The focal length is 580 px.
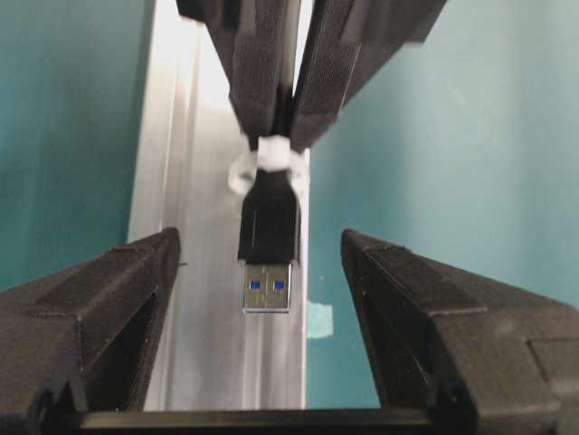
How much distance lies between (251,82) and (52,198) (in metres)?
0.115

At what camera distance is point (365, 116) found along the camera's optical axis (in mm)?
231

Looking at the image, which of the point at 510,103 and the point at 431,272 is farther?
the point at 510,103

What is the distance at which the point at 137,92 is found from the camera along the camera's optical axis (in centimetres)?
22.9

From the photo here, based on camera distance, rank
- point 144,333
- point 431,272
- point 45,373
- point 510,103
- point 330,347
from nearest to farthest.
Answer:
1. point 45,373
2. point 431,272
3. point 144,333
4. point 330,347
5. point 510,103

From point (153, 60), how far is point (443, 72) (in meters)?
0.118

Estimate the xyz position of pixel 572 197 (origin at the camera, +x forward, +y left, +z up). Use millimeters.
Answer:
(225, -115, 7)

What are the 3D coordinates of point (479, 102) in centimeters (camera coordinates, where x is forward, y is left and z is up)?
(23.5, -8.2, 4.5)

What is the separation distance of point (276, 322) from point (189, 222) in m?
0.046

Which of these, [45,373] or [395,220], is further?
[395,220]

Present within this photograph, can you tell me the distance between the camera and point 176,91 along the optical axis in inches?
8.61

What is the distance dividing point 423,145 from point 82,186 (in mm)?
133

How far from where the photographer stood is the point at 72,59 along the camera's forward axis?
23.3 cm

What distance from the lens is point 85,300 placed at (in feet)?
0.304

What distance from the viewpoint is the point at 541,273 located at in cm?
21.5

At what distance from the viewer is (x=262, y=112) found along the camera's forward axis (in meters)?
0.140

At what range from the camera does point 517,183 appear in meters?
0.225

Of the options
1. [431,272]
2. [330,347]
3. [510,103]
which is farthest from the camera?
[510,103]

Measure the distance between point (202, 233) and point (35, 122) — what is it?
0.272ft

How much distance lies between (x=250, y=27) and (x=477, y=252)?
0.136 m

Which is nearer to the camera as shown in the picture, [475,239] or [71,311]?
[71,311]

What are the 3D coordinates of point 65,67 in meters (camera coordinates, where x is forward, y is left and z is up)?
(0.232, 0.086, 0.059)

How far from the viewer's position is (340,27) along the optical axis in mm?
118
